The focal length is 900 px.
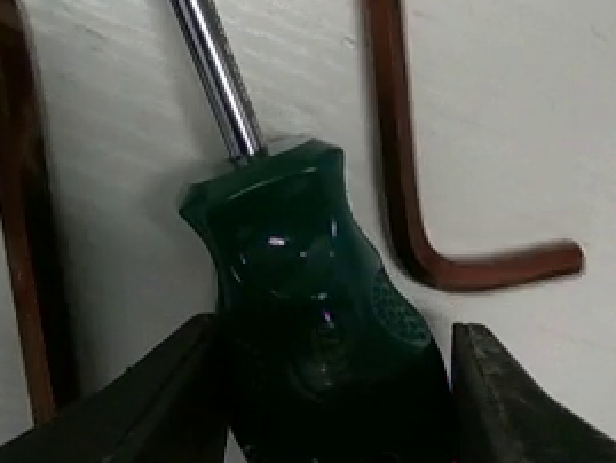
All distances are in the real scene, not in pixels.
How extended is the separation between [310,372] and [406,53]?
0.054 metres

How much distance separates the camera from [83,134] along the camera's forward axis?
142 millimetres

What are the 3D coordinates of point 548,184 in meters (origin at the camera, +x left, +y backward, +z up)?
(-0.043, -0.157, 0.008)

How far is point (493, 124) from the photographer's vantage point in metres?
0.152

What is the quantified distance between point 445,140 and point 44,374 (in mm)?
76

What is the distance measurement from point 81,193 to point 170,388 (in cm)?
4.5

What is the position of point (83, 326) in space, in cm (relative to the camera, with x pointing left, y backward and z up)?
(3.7, -15.1, -1.6)

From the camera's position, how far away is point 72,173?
143 millimetres

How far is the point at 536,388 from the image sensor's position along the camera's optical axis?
10.8 centimetres

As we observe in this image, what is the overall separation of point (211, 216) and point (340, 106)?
0.032 meters

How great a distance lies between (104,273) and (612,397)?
0.324 ft

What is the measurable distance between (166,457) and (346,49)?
0.235ft

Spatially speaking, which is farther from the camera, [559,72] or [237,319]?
[559,72]

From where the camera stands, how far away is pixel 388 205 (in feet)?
0.498

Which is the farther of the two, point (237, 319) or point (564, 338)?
point (564, 338)

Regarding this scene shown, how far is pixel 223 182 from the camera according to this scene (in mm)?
129

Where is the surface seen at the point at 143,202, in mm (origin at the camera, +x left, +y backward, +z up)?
(26, -146, 5)

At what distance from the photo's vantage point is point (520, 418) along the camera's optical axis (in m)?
0.097

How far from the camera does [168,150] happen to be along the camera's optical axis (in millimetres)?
144

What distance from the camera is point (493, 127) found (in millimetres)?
152
